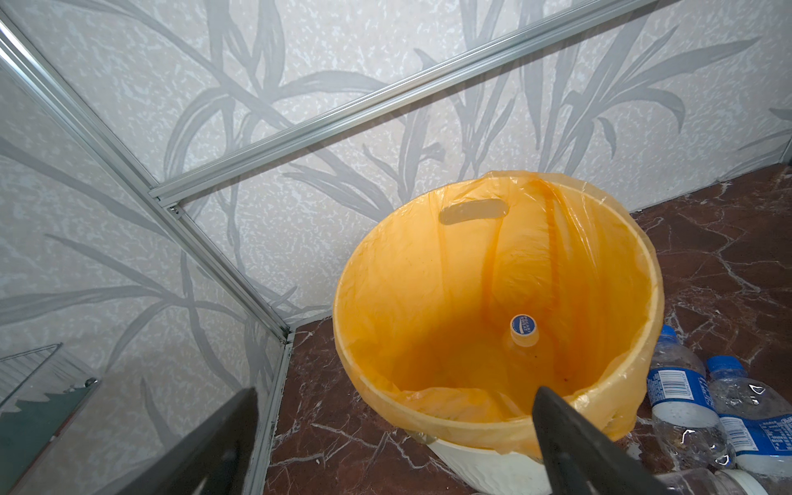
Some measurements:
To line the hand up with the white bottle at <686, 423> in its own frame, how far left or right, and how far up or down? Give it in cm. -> 33 cm right, 22 cm down.
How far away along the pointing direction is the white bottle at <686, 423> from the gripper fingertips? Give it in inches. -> About 5 in.
